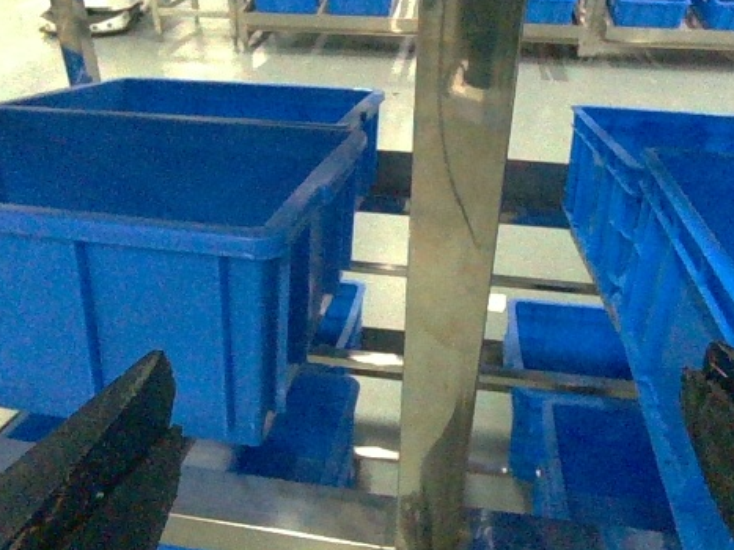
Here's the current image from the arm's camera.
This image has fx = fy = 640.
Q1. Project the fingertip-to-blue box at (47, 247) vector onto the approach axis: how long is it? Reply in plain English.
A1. Along where the gripper points, the separation between its tips and the blue box at (47, 247) is 275 mm.

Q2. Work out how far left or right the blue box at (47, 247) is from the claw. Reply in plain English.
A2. Seen from the wrist camera, the blue box at (47, 247) is offset from the fingertips by 227 mm to the left.

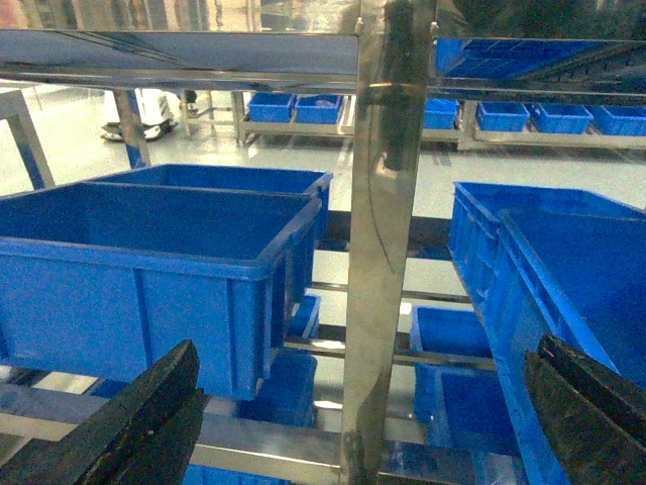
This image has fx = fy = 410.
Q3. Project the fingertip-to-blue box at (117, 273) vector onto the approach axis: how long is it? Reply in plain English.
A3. Along where the gripper points, the separation between its tips and the blue box at (117, 273) is 274 mm.

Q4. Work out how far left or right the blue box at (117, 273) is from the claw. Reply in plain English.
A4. Seen from the wrist camera, the blue box at (117, 273) is offset from the fingertips by 226 mm to the left.

